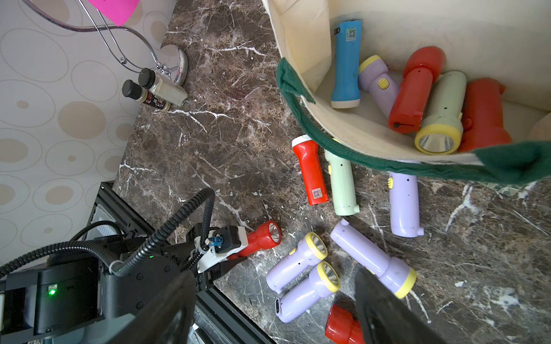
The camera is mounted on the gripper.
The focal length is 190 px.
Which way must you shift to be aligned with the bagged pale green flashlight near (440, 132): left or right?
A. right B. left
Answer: A.
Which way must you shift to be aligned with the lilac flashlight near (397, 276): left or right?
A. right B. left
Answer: A.
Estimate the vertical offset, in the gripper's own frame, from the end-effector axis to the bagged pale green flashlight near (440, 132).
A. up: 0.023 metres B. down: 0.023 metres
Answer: A.
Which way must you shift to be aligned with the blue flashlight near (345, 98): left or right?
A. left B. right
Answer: B.
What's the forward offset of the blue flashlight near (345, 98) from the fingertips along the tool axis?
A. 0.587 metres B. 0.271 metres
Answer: B.
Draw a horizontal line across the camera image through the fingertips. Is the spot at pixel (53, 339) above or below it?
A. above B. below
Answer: B.
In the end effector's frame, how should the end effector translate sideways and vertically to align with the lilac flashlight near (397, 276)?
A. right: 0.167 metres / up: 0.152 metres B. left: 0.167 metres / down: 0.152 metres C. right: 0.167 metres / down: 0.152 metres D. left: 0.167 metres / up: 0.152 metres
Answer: C.
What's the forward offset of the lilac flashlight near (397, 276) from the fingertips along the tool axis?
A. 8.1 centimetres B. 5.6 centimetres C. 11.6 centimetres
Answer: C.
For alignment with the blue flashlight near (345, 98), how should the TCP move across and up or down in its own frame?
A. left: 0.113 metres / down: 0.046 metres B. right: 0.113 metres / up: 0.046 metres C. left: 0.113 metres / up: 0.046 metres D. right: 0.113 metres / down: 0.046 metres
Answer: B.
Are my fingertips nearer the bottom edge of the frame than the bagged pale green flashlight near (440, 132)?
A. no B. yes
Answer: B.
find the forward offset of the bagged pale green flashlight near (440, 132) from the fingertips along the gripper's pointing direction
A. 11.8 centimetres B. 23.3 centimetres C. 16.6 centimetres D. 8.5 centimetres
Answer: C.
